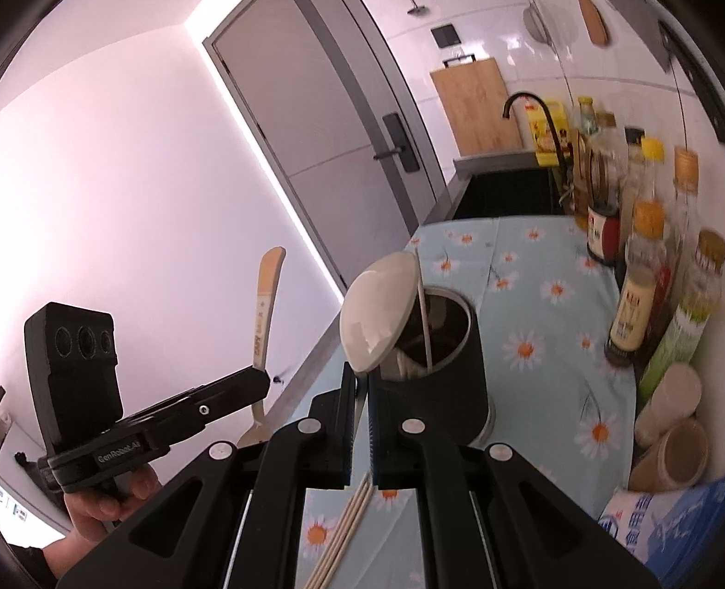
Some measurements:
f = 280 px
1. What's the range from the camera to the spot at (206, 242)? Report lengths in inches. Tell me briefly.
50.5 in from the camera.
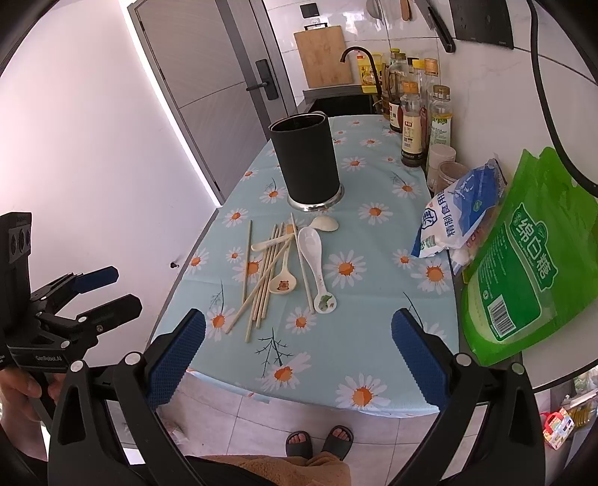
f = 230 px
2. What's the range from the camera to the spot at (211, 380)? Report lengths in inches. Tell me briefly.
11.1 in from the camera.
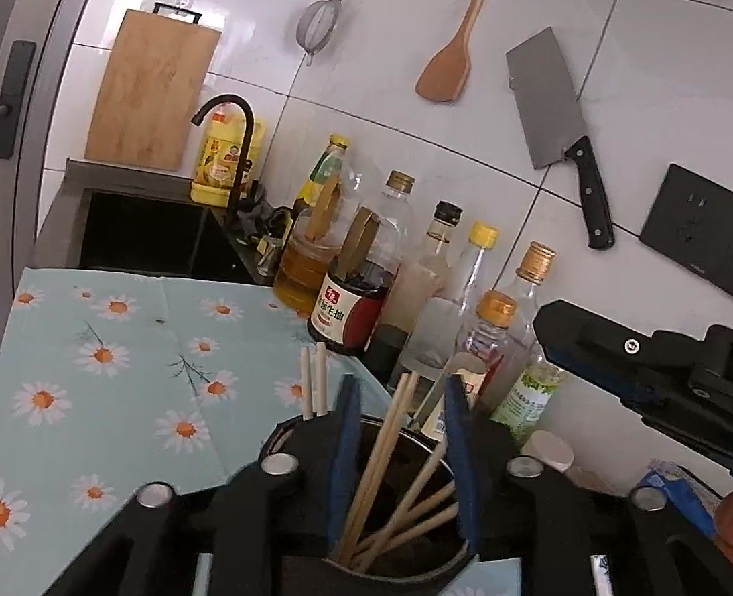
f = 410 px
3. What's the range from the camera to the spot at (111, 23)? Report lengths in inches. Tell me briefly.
25.7 in from the camera.
